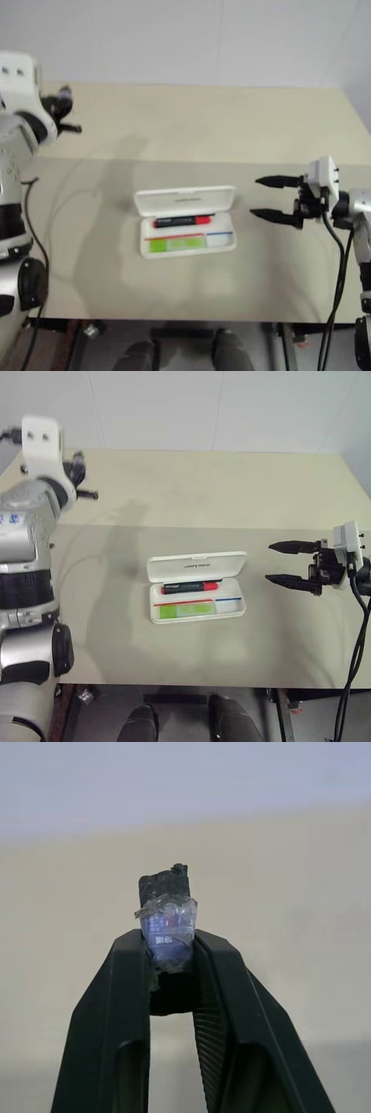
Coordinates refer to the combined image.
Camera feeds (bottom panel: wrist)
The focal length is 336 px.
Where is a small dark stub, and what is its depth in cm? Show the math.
Pixel: (165, 889)
Opposite edges: (139, 889), (188, 879)
Apparent size = √((188 − 139)² + (889 − 879)²) = 50 px
Physical size ≈ 1.4 cm
Distance from the camera = focal length × physical size / apparent size = 336 × 1.4 / 50 = 9.4 cm
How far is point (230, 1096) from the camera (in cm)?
6.6
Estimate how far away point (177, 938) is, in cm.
8.7
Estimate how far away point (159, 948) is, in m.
0.087
